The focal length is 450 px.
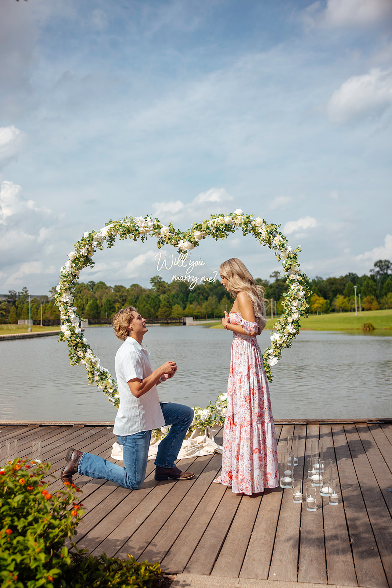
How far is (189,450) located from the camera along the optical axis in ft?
16.2

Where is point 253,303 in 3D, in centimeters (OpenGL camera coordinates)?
(50, -8, -390)

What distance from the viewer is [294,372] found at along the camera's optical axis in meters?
15.9

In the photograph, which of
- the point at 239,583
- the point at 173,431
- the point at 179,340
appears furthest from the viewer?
the point at 179,340

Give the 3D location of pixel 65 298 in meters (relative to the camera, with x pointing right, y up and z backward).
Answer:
(-1.65, -0.06, -5.65)

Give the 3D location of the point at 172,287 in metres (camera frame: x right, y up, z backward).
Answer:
(-0.62, 0.18, -11.84)

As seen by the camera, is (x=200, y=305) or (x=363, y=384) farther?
(x=200, y=305)

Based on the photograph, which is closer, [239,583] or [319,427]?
[239,583]

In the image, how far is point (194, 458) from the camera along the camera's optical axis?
488cm

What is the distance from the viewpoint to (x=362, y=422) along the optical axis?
20.0 ft

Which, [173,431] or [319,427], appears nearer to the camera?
[173,431]

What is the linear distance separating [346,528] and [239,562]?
87 centimetres

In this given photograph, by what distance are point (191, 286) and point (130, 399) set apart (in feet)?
6.54

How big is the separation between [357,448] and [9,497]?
13.6 ft

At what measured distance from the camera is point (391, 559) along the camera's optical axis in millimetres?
2645

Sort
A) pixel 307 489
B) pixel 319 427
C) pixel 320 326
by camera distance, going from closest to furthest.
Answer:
pixel 307 489 < pixel 319 427 < pixel 320 326

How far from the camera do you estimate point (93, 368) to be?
5469mm

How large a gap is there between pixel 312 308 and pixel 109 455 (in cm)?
6356

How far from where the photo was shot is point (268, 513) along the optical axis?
337 centimetres

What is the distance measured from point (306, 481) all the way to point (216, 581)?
5.76 feet

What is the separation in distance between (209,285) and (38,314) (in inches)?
2487

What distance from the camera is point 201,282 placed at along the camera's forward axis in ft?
17.6

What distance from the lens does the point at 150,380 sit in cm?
354
